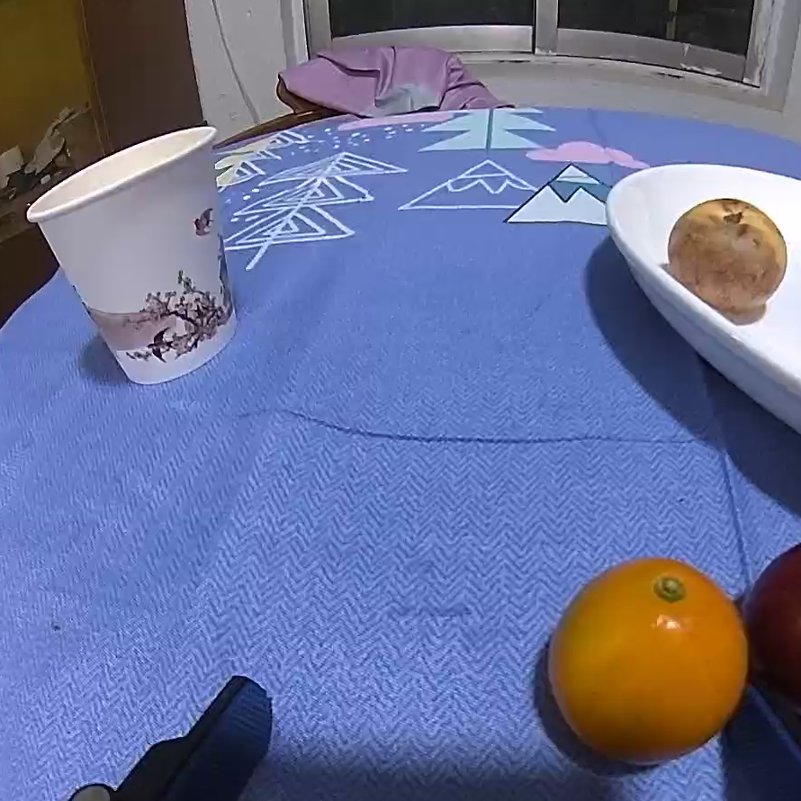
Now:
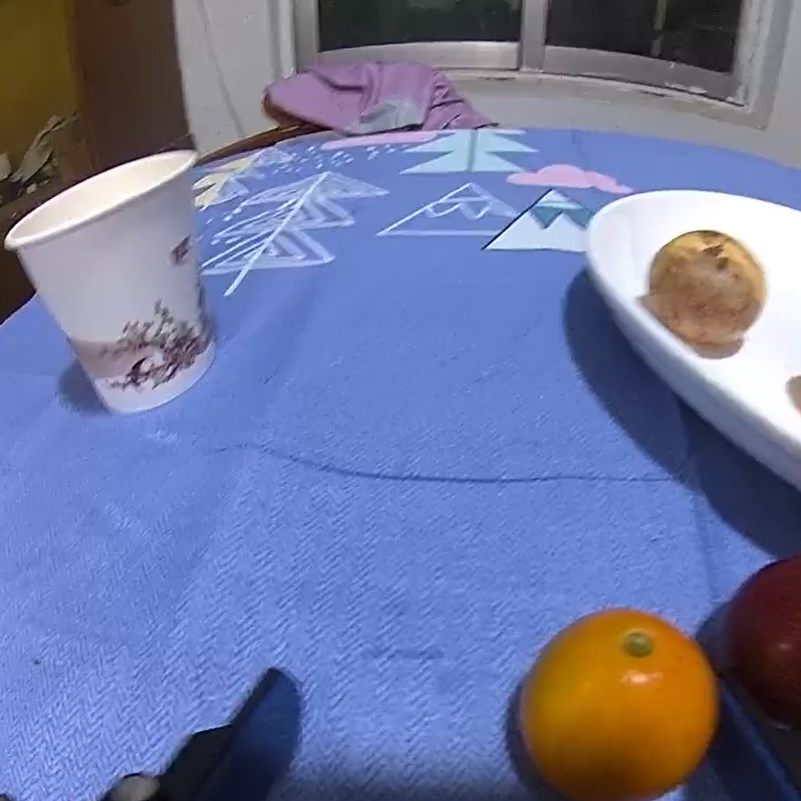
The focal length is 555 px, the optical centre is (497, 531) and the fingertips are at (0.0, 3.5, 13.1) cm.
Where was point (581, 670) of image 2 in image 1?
[612, 618]
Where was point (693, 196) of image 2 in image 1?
[712, 169]
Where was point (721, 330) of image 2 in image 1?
[743, 296]
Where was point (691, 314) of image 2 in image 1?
[713, 279]
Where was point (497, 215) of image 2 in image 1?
[517, 189]
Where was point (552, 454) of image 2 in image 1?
[577, 417]
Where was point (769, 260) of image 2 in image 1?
[787, 231]
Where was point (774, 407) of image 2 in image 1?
[798, 367]
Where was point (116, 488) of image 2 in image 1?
[138, 456]
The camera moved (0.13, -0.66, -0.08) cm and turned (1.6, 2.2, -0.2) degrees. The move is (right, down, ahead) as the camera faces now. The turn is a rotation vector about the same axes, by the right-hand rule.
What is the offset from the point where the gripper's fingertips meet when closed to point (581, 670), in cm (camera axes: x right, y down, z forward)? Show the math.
Same point in image 1: (612, 618)
Lens distortion: small
Corrected for the turn = (612, 618) rotated by (-1.6, -2.2, 0.2) degrees = (590, 634)
Parallax in y = 634 - 670 = -36 px
Pixels from centre = 634 - 531 = 103 px
Depth = (focal length * move down - pixels from centre * move ahead) / parallax = (555 * (-0.66) - 103 * (-0.08)) / (-36) = (-366.3 - (-8.24)) / (-36) = -358.06 / (-36) = 9.9 cm
Right of the camera = (x - centre x) * depth / focal length = (581 - 497) * 9.9 / 555 = 1.5 cm
Down from the camera = (y - centre y) * depth / focal length = (670 - 531) * 9.9 / 555 = 2.5 cm
Offset = (right, down, depth) - fingertips = (1.5, 2.5, 9.9) - (0.0, 3.5, 13.1) = (1.5, -1.0, -3.2) cm
Between the fingers? maybe
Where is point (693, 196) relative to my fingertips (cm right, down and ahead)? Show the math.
Same point in image 1: (712, 169)
Lens distortion: too large to triangulate
Estimated depth ≈ 24.2 cm
Right of the camera ≈ 10.4 cm
Down from the camera ≈ -17.8 cm
Offset = (right, down, depth) - fingertips = (10.4, -17.8, 24.2) - (0.0, 3.5, 13.1) = (10.4, -21.3, 11.1) cm
Between the fingers? no
